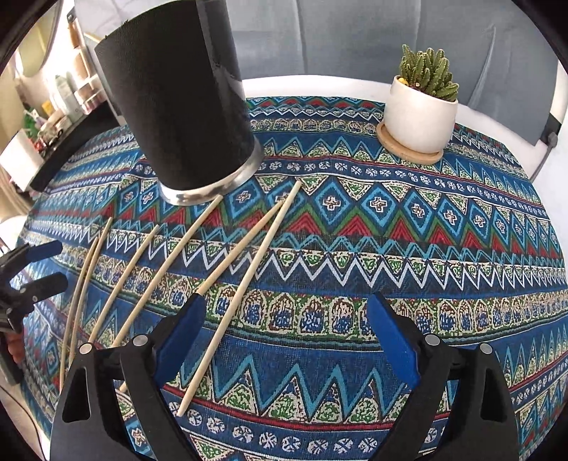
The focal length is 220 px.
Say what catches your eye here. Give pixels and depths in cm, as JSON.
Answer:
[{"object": "chopsticks", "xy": [244, 283], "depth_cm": 13.5}, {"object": "white pot", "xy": [420, 116], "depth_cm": 14.7}, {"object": "blue patterned cloth", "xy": [390, 255], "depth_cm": 13.6}]

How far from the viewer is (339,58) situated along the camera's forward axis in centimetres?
27.9

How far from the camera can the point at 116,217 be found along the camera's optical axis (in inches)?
7.38

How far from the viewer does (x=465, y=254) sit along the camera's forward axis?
0.416 feet

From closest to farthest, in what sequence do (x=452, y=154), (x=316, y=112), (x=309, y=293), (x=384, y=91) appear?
1. (x=309, y=293)
2. (x=452, y=154)
3. (x=316, y=112)
4. (x=384, y=91)

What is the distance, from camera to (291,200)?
0.549 feet

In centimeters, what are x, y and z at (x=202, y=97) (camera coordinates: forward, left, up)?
(11.8, 5.4, 9.3)

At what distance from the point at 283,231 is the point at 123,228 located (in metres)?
0.16

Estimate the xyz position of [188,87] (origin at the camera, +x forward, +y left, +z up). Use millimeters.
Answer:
(107, 61, 96)

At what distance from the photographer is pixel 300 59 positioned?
0.30m

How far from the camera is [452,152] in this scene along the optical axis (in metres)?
0.19

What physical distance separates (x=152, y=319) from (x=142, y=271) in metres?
0.04

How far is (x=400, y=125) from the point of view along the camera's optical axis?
0.563 ft

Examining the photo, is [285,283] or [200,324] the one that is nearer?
[200,324]

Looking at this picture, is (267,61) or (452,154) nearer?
(452,154)

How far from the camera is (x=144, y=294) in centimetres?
13.3

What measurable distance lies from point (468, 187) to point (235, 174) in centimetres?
23.2

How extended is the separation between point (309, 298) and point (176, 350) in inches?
3.19
